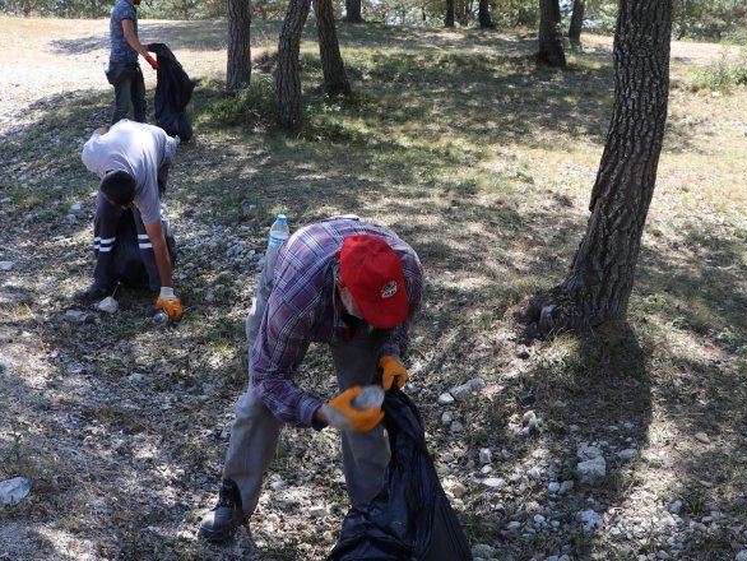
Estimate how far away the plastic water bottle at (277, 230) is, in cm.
396.5
